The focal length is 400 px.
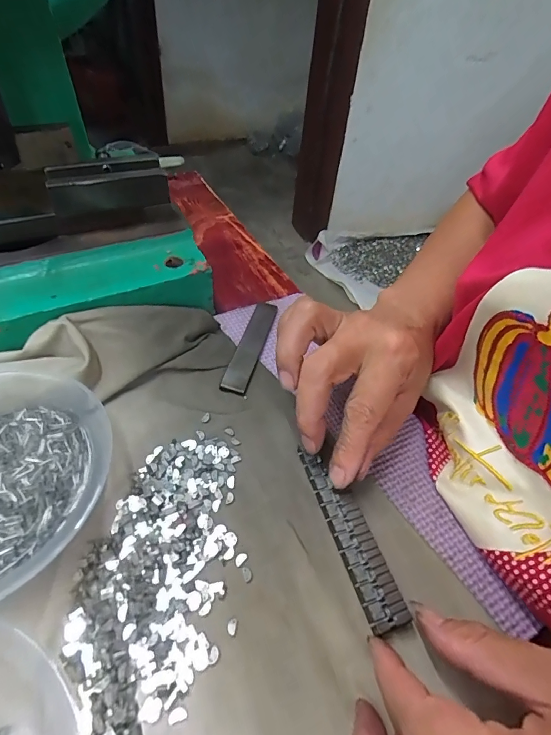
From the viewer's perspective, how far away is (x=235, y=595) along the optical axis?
214 millimetres

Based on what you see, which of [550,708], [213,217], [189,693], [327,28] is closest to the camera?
[550,708]

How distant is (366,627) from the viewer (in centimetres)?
20.9

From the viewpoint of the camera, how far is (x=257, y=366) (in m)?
0.308

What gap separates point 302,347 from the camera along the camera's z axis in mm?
220

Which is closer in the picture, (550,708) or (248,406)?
(550,708)

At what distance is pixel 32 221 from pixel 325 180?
4.898 feet

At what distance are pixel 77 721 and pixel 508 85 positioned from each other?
2076 millimetres

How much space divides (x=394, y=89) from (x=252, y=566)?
1607 mm

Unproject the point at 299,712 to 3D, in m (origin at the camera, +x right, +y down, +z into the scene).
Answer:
(0.009, 0.140, 0.191)

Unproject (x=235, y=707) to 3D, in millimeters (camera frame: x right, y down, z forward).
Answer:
(-17, 138, 189)

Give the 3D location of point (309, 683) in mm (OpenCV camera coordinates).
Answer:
(14, 133, 196)

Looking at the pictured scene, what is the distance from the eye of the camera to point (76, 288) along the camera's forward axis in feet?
0.922

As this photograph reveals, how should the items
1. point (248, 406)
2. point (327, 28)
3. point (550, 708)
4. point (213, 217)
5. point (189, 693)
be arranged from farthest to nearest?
point (327, 28) > point (213, 217) > point (248, 406) > point (189, 693) > point (550, 708)

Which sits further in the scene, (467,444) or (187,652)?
(467,444)

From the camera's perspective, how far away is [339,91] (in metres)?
1.236

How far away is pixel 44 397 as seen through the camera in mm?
245

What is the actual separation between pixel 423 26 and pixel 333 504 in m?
1.562

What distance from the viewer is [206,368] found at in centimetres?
29.9

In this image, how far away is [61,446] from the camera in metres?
0.227

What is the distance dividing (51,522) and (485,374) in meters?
0.239

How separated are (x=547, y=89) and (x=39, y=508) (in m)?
2.149
